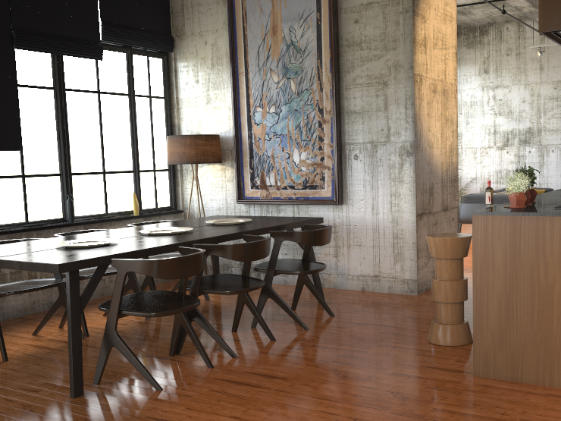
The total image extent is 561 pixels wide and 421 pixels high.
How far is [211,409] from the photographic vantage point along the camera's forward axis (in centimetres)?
461

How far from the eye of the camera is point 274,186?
9049 mm

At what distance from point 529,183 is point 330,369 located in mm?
2191

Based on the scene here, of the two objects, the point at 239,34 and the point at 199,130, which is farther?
the point at 199,130

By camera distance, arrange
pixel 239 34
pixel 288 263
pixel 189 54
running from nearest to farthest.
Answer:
pixel 288 263
pixel 239 34
pixel 189 54

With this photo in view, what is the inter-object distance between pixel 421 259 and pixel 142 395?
14.0ft

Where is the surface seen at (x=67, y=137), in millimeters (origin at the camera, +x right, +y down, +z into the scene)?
(-2607, -891, 8461)

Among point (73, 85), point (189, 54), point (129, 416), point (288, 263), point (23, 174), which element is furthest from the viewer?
point (189, 54)

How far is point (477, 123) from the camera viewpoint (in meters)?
18.7

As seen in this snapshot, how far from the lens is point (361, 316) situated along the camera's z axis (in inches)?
279

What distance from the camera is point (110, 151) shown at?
29.7ft

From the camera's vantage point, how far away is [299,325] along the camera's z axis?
6.67 metres

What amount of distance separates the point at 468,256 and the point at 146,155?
17.8ft

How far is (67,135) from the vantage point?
8456 mm

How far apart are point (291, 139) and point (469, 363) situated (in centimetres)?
435

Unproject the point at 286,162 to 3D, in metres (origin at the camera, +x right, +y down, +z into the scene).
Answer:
(0.08, -0.63, 8.91)

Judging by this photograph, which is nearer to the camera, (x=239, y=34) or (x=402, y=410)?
(x=402, y=410)

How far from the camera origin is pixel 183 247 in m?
5.68

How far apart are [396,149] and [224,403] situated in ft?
14.3

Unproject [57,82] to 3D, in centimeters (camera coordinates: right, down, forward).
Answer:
(-268, -154, 835)

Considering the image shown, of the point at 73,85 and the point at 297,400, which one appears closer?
the point at 297,400

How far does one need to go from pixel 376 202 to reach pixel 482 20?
11.7 meters

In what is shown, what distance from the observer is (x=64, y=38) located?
27.3 feet
